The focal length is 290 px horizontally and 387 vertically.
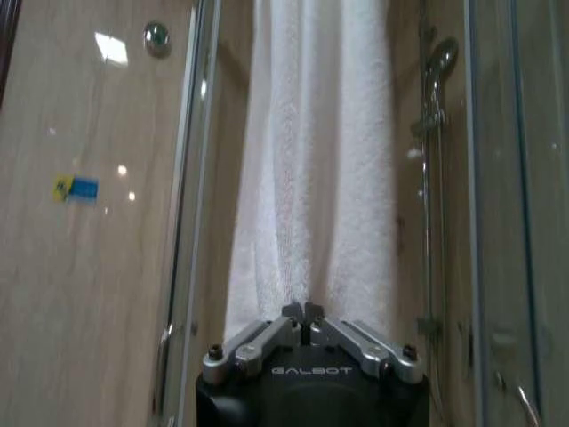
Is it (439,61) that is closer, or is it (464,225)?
(464,225)

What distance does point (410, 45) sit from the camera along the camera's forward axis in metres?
1.174

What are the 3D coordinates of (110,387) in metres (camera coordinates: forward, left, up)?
(0.880, 0.537, -0.390)

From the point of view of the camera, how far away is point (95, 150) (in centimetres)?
94.0

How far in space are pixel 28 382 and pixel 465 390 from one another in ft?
4.042

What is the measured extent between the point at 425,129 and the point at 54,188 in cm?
123.4

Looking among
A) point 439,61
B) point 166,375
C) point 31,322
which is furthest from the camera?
point 439,61

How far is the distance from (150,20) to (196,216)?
29.59 inches

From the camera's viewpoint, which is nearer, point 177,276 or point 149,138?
point 177,276

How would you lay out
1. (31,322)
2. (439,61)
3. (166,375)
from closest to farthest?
(166,375) < (31,322) < (439,61)

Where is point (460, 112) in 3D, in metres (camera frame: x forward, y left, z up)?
(0.919, -0.558, 0.253)

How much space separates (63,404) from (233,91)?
0.929 m

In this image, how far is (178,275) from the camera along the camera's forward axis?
624mm

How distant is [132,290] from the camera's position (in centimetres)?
93.0

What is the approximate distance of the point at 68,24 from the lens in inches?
37.46

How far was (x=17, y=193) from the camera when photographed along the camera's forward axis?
0.858m

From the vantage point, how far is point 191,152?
645mm

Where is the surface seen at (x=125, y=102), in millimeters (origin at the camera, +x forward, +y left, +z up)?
(985, 548, 295)

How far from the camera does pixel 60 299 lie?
863mm

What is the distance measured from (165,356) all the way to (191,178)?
0.280 meters

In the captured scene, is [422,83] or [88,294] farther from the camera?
[422,83]

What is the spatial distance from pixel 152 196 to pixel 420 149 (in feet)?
3.163

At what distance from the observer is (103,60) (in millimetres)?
974
